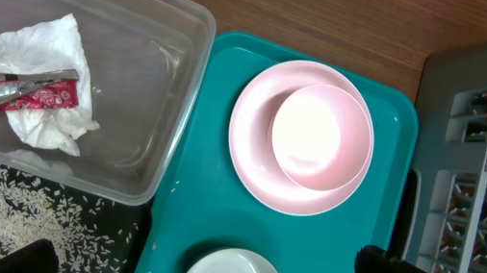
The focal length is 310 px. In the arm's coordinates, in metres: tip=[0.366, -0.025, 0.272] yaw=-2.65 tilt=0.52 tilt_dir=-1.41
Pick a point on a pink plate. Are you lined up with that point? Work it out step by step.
Pink plate: pixel (287, 197)
Where the gripper would land: (163, 182)
Gap right in the picture ≈ 0.149 m
Gap up in the picture ≈ -0.018 m
Picture right, in the arm's axes = (cos(yaw), sin(yaw)) = (cos(-2.65), sin(-2.65)) = (-0.882, -0.472)
Picture up, in the arm's axes = (-sin(yaw), cos(yaw)) = (0.472, -0.882)
Move = gap right × picture right + gap up × picture up = 0.149 × (-0.882, -0.472) + (-0.018) × (0.472, -0.882) = (-0.140, -0.054) m
New position = tip + move = (0.366, -0.025) + (-0.140, -0.054) = (0.226, -0.079) m
Distance to move = √((-0.140)² + (-0.054)²) = 0.150 m
Lined up (within 0.02 m)? 0.150 ≥ 0.02, so no
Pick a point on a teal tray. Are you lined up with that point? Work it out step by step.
Teal tray: pixel (210, 216)
Where the gripper would land: (163, 182)
Gap right in the picture ≈ 0.056 m
Gap up in the picture ≈ -0.041 m
Picture right, in the arm's axes = (cos(yaw), sin(yaw)) = (cos(-2.65), sin(-2.65)) = (-0.882, -0.472)
Picture up, in the arm's axes = (-sin(yaw), cos(yaw)) = (0.472, -0.882)
Move = gap right × picture right + gap up × picture up = 0.056 × (-0.882, -0.472) + (-0.041) × (0.472, -0.882) = (-0.069, 0.010) m
New position = tip + move = (0.366, -0.025) + (-0.069, 0.010) = (0.297, -0.015) m
Distance to move = √((-0.069)² + 0.010²) = 0.070 m
Lined up (within 0.02 m)? 0.070 ≥ 0.02, so no
